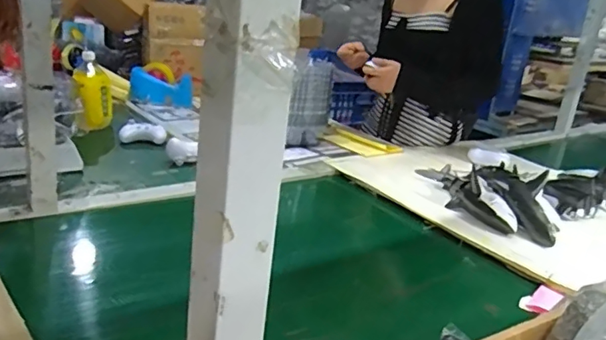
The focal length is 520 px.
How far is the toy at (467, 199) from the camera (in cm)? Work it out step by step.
Endpoints: (414, 170), (516, 231)
Actual span ≈ 25.7 cm
Apparent span = √((516 − 414)² + (231 − 170)²) = 119 px
Depth = focal length × actual span / apparent span = 520 × 25.7 / 119 = 112.3 cm
